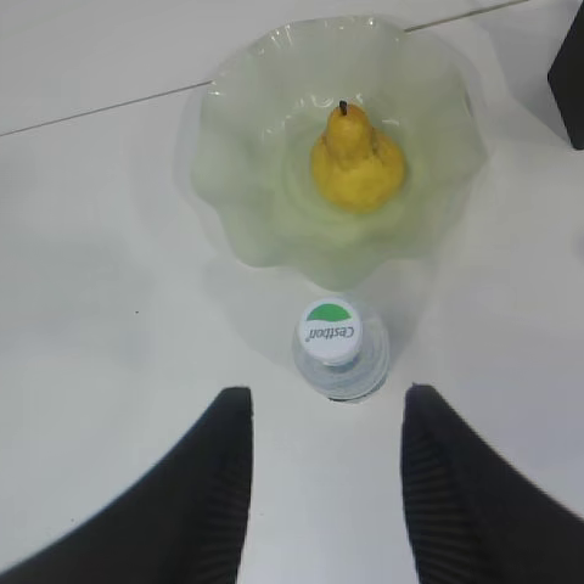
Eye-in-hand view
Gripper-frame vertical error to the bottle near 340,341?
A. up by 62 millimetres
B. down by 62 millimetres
B. down by 62 millimetres
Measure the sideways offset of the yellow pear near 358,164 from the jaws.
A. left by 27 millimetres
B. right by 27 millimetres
B. right by 27 millimetres
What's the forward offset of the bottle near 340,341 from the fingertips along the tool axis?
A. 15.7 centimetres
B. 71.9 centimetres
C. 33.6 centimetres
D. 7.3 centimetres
A. 15.7 centimetres
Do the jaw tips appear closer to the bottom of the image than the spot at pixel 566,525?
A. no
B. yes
A. no
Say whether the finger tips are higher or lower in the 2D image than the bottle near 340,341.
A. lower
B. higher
A. lower
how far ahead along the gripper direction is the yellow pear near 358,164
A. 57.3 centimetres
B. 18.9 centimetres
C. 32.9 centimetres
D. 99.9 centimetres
C. 32.9 centimetres
